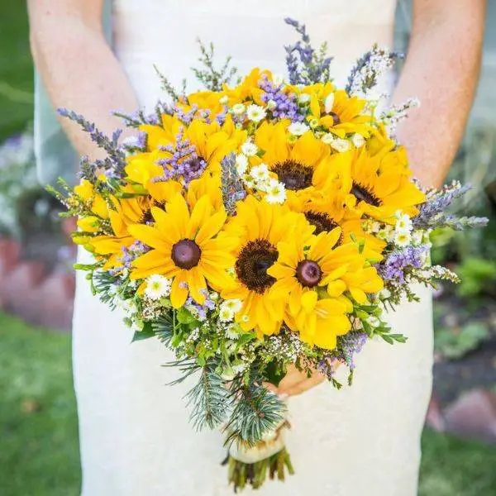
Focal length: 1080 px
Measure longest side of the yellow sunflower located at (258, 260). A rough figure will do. Roughly 4 in at its longest.
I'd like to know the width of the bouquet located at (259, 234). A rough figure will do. Probably around 14 in.
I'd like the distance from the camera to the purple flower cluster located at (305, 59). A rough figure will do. Somewhere near 41 in.
